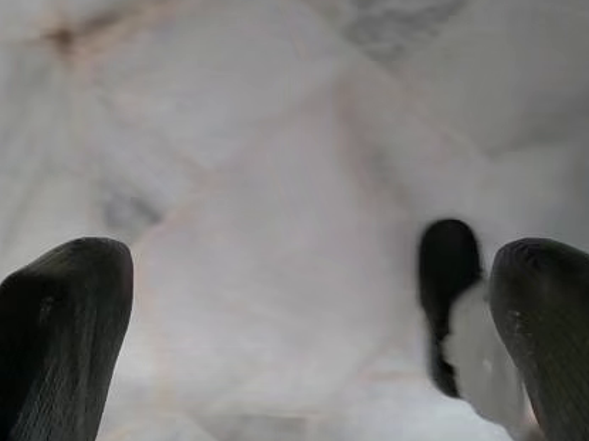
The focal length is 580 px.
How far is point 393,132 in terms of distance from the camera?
657mm

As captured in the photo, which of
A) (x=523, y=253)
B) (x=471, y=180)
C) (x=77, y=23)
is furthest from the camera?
(x=77, y=23)

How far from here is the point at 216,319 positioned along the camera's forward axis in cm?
67.8

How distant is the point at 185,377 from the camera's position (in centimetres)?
68.4

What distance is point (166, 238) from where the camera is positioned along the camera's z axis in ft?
2.257

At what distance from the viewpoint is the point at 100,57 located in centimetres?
73.7

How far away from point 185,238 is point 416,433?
0.347 meters

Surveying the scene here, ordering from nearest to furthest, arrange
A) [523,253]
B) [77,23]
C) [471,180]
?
[523,253]
[471,180]
[77,23]

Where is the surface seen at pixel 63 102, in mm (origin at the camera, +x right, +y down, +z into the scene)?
(-305, -155, 743)

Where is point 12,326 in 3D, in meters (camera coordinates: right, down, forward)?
(-0.033, 0.012, 0.065)

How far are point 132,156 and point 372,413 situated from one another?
41.8cm

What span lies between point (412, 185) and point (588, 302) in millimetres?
587

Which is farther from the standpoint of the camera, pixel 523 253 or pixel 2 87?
pixel 2 87

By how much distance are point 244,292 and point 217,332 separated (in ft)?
0.190

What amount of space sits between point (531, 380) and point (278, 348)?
59.3 centimetres

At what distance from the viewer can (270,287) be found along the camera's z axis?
670mm

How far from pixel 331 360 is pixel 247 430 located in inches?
5.16

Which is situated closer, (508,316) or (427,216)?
(508,316)

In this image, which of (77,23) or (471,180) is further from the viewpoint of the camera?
(77,23)

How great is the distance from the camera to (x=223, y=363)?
2.221ft

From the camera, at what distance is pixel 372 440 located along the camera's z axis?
0.656m

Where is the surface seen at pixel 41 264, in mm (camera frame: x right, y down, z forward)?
(-36, 6, 80)

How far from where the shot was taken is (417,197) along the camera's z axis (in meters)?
0.652
